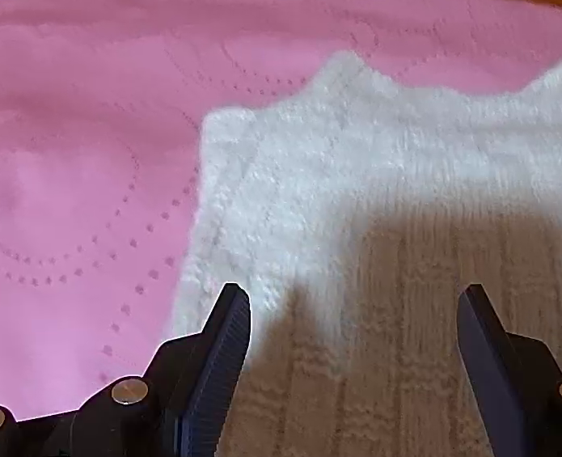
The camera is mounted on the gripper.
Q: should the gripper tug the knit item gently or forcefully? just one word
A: gently
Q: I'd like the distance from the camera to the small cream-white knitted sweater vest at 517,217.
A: approximately 7.2 inches
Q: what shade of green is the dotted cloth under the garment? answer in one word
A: pink
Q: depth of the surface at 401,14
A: approximately 15.6 inches
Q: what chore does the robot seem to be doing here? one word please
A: folding
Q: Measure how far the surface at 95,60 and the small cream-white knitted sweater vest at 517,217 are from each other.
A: approximately 12.9 inches
